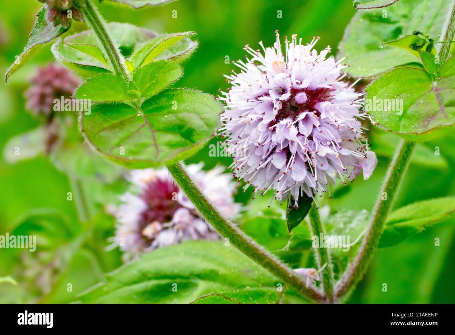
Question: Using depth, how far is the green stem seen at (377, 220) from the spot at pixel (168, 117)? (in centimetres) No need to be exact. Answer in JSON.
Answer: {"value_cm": 5}

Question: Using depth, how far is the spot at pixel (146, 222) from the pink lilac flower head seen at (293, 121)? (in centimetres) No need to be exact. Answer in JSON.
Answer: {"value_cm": 7}

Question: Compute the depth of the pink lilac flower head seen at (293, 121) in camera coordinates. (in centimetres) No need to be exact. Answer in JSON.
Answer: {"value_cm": 14}

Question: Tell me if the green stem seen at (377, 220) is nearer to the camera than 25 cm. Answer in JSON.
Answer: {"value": true}

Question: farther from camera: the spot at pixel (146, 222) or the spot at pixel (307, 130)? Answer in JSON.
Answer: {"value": "spot at pixel (146, 222)"}

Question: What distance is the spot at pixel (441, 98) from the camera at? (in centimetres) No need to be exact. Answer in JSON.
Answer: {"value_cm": 13}

